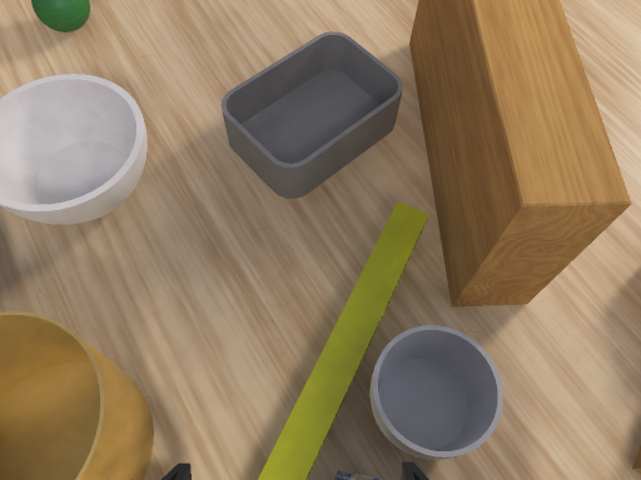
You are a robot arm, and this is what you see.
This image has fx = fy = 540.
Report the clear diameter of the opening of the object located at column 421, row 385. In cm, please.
6
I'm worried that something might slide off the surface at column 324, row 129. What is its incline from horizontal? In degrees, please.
0
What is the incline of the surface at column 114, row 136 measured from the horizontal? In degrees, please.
56
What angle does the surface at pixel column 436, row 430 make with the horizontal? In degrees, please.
0
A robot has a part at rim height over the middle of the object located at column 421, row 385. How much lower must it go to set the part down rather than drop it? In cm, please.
4
